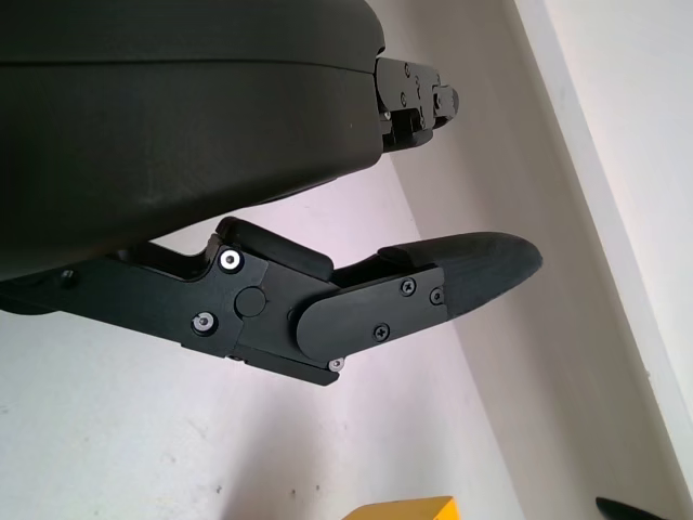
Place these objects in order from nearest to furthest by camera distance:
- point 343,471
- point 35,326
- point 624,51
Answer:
point 35,326 → point 343,471 → point 624,51

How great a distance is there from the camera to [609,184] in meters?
0.451

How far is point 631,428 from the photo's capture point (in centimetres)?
50.0

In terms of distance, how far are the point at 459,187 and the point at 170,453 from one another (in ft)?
1.466

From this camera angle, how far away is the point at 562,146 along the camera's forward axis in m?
0.467

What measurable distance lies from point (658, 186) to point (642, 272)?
0.095 meters

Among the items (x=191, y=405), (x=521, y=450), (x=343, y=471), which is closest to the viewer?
(x=191, y=405)

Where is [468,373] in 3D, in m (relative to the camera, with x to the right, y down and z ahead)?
(0.146, 0.139, 0.502)

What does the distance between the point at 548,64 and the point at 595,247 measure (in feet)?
0.680

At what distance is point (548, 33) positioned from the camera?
17.57 inches

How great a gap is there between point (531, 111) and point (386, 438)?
389 millimetres

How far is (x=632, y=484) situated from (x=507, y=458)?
154 millimetres

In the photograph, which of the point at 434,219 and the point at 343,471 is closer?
the point at 343,471

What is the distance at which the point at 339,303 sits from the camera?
84mm

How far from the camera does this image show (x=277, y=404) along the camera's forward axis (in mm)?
232

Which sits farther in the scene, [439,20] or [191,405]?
[439,20]

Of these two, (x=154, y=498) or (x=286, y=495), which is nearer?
(x=154, y=498)

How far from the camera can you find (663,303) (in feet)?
1.547

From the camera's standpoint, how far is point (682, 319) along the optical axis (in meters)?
0.470

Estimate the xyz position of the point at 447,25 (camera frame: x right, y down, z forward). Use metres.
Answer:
(0.122, -0.275, 0.503)

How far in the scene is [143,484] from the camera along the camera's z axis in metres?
0.158

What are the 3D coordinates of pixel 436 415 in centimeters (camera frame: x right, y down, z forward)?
(8.4, 14.7, 39.0)

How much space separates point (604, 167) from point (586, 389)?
26.5cm
